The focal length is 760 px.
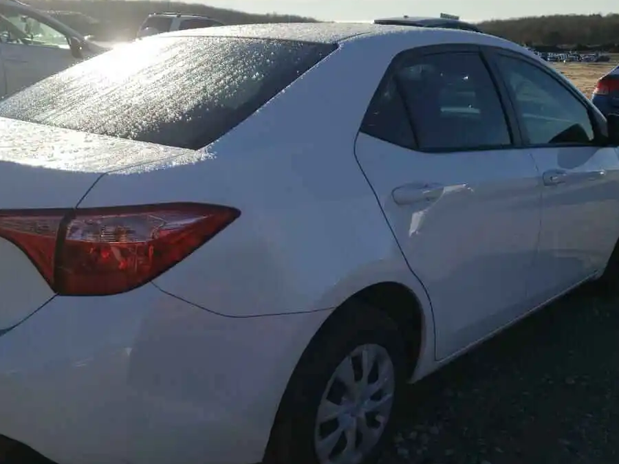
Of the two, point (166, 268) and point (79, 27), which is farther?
point (79, 27)

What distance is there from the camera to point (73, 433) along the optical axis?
2.01m

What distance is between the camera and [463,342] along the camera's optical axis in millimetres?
3261

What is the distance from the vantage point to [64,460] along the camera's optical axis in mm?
2061

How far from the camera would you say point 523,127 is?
142 inches

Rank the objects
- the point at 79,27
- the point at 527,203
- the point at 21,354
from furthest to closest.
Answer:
1. the point at 79,27
2. the point at 527,203
3. the point at 21,354

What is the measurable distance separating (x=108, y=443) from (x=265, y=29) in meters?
1.90

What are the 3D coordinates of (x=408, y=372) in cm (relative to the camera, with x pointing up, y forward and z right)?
(-56, 302, 39)

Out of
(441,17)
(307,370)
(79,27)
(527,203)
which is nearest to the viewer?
(307,370)

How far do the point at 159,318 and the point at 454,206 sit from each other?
4.57 feet

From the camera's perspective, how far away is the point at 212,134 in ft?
7.77

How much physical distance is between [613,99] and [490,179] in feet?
27.2

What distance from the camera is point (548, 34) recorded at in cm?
5322

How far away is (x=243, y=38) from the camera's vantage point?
10.2ft

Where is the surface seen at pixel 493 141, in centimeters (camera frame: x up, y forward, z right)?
(40, 338, 80)

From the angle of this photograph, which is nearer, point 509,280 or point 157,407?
point 157,407

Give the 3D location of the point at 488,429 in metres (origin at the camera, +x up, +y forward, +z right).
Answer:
(-0.87, 3.33, 0.78)

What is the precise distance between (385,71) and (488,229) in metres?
0.80

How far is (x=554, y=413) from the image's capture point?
352 cm

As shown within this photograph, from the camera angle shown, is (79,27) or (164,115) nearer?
(164,115)

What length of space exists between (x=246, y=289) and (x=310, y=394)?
475mm

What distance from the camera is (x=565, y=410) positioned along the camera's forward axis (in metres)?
3.56

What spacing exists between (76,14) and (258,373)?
86.8 feet
